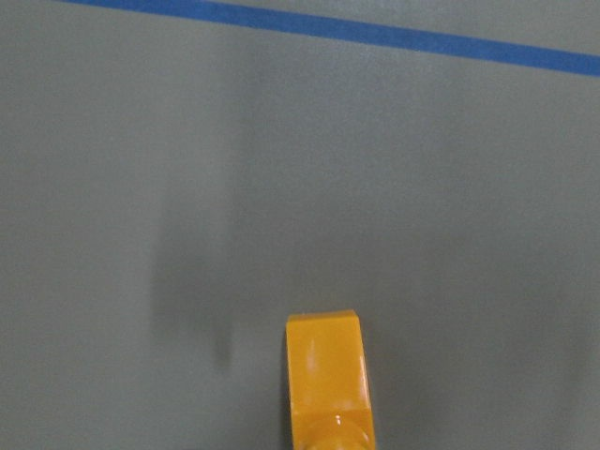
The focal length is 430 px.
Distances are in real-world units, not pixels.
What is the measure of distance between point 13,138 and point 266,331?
6.12 inches

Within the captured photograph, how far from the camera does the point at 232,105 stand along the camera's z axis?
0.690 ft

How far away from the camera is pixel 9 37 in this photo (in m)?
0.214

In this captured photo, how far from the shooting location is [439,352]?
0.204 meters

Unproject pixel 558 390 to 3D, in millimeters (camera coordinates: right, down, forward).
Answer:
(121, 78, 203)

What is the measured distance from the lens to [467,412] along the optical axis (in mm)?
203

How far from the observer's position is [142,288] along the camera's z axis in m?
0.208

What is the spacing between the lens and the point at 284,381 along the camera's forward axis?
20.5 cm

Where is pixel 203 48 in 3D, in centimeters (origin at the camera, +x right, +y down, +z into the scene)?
(-4.7, -8.6, 21.2)

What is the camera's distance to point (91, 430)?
206 mm

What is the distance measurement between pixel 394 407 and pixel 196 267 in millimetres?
114

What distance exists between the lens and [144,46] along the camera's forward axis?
21.2 centimetres

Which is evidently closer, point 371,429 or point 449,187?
point 371,429

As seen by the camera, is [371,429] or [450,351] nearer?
[371,429]

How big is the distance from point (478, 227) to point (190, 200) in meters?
0.138

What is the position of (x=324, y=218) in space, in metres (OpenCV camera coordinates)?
(0.011, -0.002, 0.208)

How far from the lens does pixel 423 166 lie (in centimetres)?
20.8

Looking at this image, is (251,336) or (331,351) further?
(251,336)

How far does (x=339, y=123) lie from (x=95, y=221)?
12.7 cm

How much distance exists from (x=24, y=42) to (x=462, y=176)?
224 mm

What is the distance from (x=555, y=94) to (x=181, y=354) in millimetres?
218
